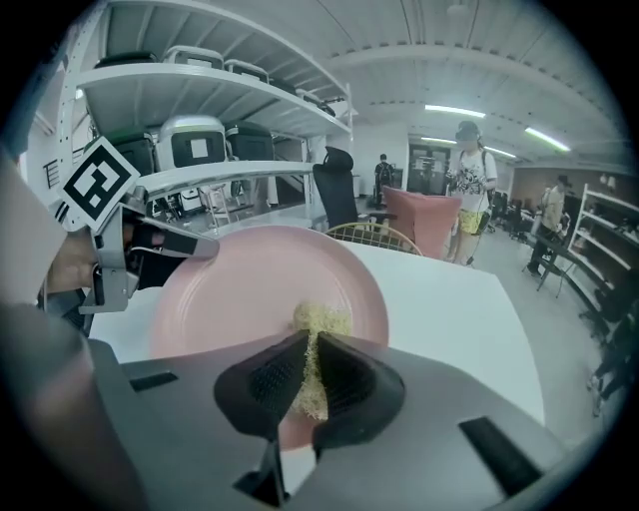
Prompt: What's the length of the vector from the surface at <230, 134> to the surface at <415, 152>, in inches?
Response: 207.4

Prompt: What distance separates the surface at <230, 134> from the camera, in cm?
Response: 54.8

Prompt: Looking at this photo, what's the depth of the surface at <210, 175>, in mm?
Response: 452

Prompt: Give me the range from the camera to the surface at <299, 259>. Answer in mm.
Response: 209

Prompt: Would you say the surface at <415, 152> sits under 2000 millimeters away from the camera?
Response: no

